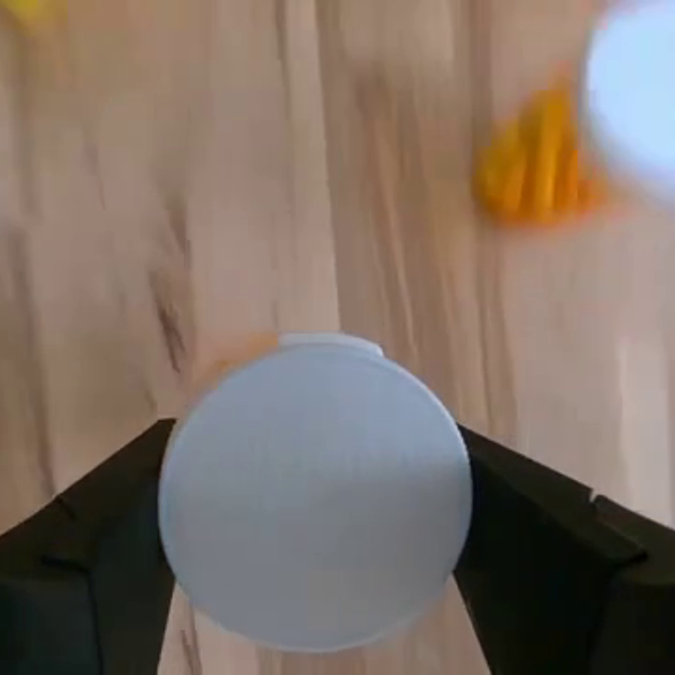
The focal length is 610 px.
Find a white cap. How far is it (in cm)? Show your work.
Location: (315, 480)
Opposite edges: (193, 602), (438, 401)
Size in pixels = √((438 - 193)² + (602 - 401)²) = 317 px
Physical size ≈ 4.4 cm
Distance from the camera = focal length × physical size / size in pixels = 610 × 4.4 / 317 = 8.5 cm
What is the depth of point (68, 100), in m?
0.184
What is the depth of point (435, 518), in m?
0.084
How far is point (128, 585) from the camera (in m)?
0.072
